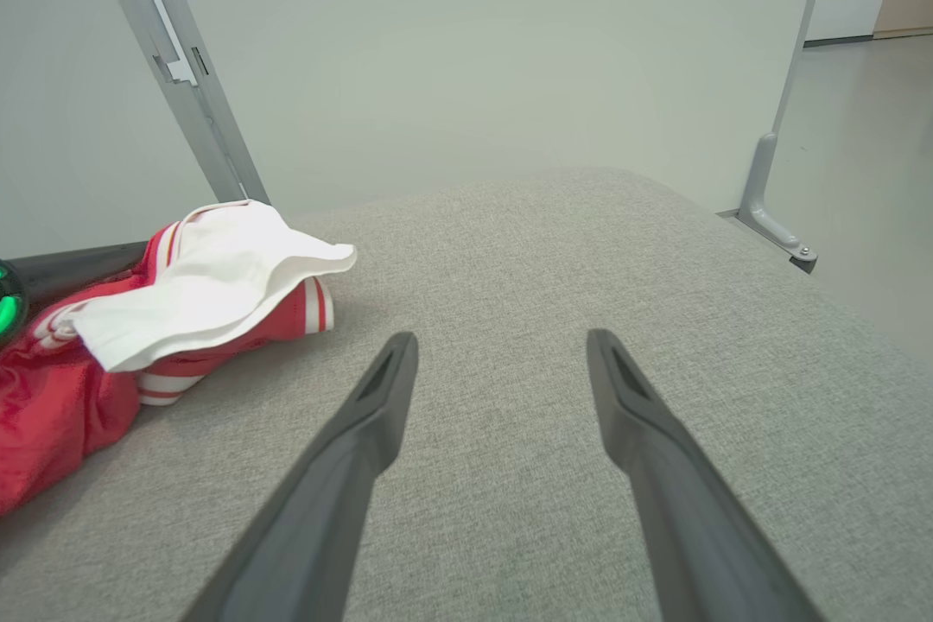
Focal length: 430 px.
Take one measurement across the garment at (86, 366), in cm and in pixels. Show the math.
Real size ≈ 6.8 cm
Edge pixels: (49, 308), (127, 429)
Size in the image = √((127 - 49)² + (429 - 308)²) = 144 px
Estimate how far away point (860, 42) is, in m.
3.104
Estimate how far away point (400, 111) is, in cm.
67.7
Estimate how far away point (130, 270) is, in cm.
25.2
